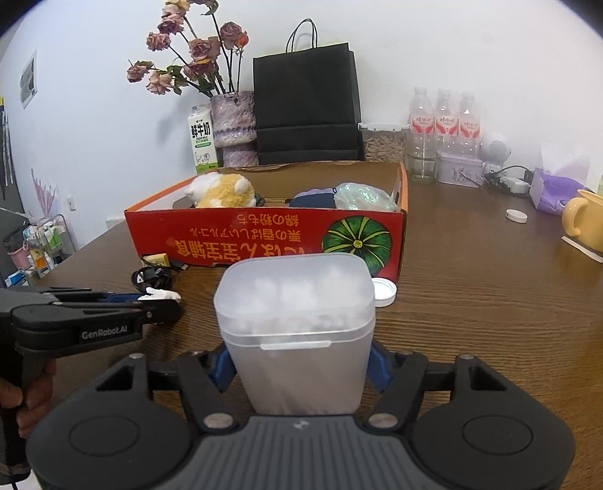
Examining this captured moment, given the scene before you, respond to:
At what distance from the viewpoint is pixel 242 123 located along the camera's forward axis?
64.0 cm

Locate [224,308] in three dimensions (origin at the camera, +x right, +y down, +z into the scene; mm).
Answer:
(-28, 13, 97)

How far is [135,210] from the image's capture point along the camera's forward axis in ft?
1.03

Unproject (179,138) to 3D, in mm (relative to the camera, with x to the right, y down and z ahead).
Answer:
(-427, -464, 830)

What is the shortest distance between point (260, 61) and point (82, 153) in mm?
1116

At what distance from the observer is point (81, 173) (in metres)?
1.07

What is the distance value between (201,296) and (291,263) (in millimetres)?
176

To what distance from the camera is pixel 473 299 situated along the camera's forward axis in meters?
0.22

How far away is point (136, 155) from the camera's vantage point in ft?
3.01

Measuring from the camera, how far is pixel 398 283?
24.3 centimetres

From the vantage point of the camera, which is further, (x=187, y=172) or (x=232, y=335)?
(x=187, y=172)

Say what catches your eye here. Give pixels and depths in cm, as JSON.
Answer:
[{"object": "frosted tub", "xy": [296, 332], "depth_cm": 9.4}]

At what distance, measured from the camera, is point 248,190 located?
35.9cm

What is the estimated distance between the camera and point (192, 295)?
25.9 cm

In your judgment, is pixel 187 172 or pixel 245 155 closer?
pixel 245 155

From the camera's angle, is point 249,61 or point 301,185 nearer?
point 301,185

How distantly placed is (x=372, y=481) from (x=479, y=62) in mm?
827

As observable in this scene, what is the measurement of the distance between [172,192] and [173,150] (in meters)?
0.63
